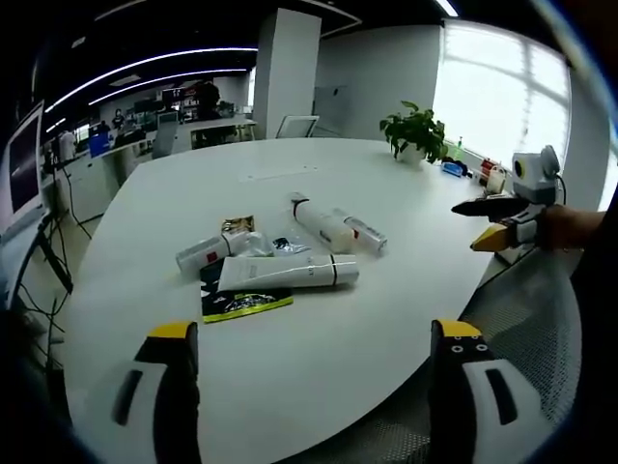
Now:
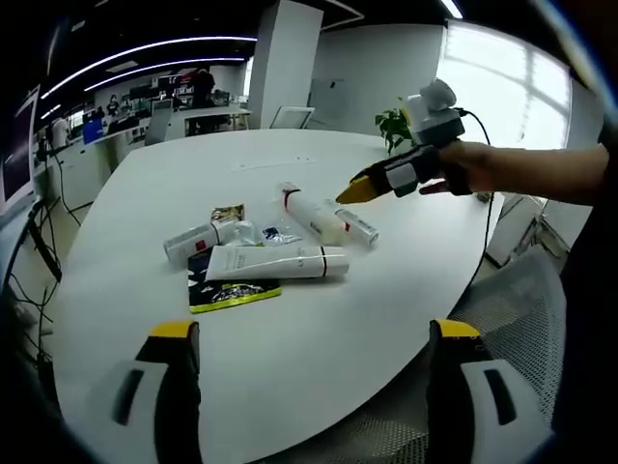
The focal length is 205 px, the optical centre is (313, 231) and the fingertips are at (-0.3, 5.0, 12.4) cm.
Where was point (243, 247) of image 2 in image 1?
[254, 258]
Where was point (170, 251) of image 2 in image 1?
[182, 263]
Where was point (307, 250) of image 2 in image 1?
[317, 259]
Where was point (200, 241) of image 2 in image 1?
[211, 252]
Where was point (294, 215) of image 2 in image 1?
[303, 224]
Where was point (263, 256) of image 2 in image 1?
[274, 266]
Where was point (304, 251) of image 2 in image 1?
[314, 260]
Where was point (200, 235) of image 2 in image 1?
[211, 247]
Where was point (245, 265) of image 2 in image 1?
[257, 275]
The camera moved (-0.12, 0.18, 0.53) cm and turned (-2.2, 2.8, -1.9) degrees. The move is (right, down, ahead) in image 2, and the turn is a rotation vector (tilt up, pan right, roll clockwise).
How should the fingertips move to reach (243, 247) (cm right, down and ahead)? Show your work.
Same point in image 1: (254, 258)
Lens distortion: small
Without the rotation = (254, 258) rotated by (2.2, -2.8, 1.9) degrees = (243, 248)
Parallax in y = 248 - 247 = 1 px, too small to triangulate
Depth by eye ~ 27.5 cm
Right of the camera ~ -9.8 cm
Down from the camera ~ 2.3 cm
From the fingertips = (right, down, depth) - fingertips = (-9.8, 2.3, 27.5) - (-0.3, 5.0, 12.4) = (-9.5, -2.7, 15.1) cm
Between the fingers? no
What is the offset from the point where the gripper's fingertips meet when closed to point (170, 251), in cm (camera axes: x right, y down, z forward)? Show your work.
Same point in image 1: (182, 263)
Lens distortion: too large to triangulate
Depth by eye ~ 22.8 cm
Right of the camera ~ -19.5 cm
Down from the camera ~ 2.8 cm
From the fingertips = (right, down, depth) - fingertips = (-19.5, 2.8, 22.8) - (-0.3, 5.0, 12.4) = (-19.2, -2.2, 10.4) cm
Between the fingers? no
